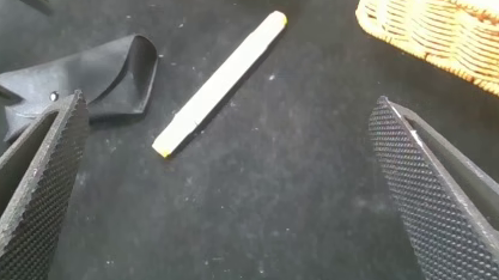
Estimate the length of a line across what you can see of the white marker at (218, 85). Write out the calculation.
Physical size ~ 15.3 cm
Edges: (158, 152), (282, 15)
Size in the image = sqrt((282 - 158)**2 + (152 - 15)**2) = 185 px
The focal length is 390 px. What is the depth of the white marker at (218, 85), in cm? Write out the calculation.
Distance = focal length * physical size / size in the image = 390 * 15.3 / 185 = 32.3 cm
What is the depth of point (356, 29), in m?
0.30
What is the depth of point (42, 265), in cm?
9.2
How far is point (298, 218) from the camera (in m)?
0.25
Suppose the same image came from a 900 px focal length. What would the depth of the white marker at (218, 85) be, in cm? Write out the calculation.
Distance = focal length * physical size / size in the image = 900 * 15.3 / 185 = 74.4 cm
